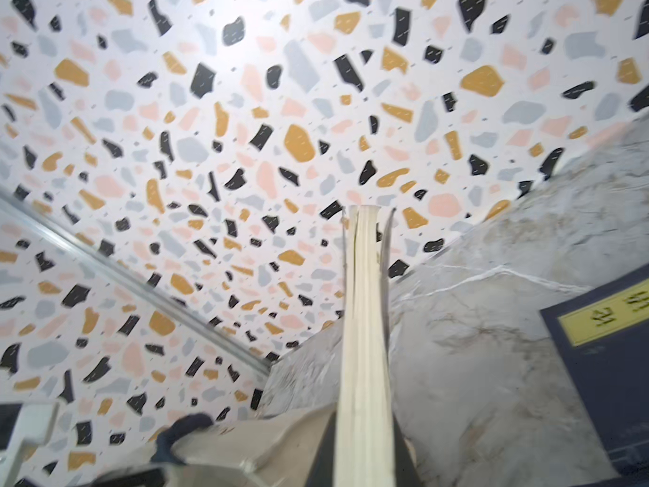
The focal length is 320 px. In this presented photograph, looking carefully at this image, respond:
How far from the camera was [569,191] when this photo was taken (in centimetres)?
43.2

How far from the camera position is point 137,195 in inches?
29.13

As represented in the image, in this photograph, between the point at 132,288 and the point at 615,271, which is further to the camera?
the point at 132,288

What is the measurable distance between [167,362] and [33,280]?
0.321 m

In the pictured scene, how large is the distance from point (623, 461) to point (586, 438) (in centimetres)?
7.3

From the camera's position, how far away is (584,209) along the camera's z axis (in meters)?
0.393

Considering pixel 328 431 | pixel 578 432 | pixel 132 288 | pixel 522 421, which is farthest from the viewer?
pixel 132 288

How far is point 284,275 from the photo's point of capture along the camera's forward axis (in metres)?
0.781

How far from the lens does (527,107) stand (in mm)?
465

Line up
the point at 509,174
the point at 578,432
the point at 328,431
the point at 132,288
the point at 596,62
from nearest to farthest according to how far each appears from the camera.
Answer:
the point at 328,431 < the point at 578,432 < the point at 596,62 < the point at 509,174 < the point at 132,288

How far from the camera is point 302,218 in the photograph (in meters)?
0.682

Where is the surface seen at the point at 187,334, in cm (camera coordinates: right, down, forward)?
(-36.1, 23.0, 90.3)

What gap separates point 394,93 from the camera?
507mm

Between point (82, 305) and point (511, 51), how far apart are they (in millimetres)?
980

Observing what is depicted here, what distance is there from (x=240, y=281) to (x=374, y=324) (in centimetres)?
76.4

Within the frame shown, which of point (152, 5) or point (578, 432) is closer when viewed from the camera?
point (578, 432)

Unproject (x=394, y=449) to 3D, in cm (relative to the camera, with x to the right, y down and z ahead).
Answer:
(1.7, 4.5, 7.2)

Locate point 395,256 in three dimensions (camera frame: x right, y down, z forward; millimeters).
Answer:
(157, 26, 678)

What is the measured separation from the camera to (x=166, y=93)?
60.3cm

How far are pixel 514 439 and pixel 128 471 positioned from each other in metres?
0.371

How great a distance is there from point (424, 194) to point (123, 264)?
75.5 centimetres

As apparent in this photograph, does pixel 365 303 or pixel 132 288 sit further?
pixel 132 288

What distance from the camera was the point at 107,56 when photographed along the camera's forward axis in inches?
23.35
